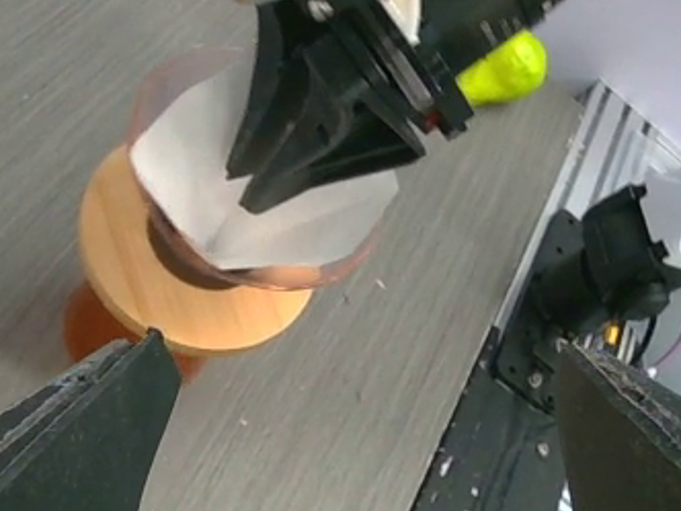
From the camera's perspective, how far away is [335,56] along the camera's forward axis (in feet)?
0.808

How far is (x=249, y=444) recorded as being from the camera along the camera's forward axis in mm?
511

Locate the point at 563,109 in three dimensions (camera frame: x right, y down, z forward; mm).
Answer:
(230, -150, 822)

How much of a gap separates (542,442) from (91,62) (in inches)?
17.23

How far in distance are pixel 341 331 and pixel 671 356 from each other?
34.3 centimetres

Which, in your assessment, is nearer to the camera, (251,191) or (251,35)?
(251,191)

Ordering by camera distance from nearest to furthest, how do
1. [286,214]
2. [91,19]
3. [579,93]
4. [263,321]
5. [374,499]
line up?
[286,214] → [263,321] → [374,499] → [91,19] → [579,93]

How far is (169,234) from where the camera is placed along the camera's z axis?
32.2cm

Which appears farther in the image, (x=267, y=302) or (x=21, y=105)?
(x=21, y=105)

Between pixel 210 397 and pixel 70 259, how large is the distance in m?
0.122

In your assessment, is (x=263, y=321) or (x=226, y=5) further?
(x=226, y=5)

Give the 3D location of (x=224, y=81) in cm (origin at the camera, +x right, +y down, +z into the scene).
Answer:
(-4.7, -7.1, 33.1)

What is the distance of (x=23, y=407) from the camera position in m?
0.110

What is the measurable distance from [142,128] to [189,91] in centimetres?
2.6

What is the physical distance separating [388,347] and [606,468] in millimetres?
476

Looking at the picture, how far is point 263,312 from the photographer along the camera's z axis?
0.392 metres

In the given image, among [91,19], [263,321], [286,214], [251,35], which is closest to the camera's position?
[286,214]

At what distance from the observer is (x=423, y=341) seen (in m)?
0.609

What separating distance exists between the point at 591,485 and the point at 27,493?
0.082 meters

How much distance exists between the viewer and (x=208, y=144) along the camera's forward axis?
32.0 centimetres

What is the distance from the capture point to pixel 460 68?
283 mm

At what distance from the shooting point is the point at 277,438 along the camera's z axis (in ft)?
1.712

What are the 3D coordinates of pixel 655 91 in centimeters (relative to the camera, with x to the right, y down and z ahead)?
(34.1, -17.8, 85.6)
